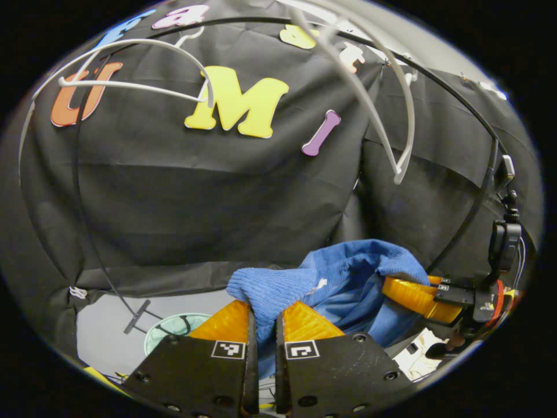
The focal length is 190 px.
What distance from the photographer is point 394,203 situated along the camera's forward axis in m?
0.799

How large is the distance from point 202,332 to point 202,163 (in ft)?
2.145

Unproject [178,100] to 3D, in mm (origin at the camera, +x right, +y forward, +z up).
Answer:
(-320, 450, 413)

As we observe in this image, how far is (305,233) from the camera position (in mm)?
1061

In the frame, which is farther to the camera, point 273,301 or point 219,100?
point 219,100

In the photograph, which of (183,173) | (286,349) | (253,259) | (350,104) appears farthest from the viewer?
(253,259)

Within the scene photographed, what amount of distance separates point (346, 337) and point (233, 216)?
785 mm

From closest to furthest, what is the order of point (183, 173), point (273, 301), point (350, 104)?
point (273, 301)
point (183, 173)
point (350, 104)

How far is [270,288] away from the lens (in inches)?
4.78

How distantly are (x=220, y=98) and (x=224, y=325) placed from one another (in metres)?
0.682

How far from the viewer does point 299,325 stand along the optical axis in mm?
89

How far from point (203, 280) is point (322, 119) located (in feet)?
3.804

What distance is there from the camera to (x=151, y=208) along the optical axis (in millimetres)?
603

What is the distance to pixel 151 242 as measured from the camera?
0.679 metres

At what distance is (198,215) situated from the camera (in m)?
0.731

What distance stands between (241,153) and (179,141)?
0.241 m

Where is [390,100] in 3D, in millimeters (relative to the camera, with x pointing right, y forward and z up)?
(619, 702, 667)

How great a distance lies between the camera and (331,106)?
71.3cm

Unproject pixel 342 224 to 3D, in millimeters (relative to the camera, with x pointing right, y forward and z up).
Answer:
(380, 1059, -106)

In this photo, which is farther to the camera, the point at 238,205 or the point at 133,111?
the point at 238,205

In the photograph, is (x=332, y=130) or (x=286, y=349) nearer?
(x=286, y=349)

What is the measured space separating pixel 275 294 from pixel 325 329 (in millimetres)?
47

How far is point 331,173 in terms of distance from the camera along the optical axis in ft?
2.982
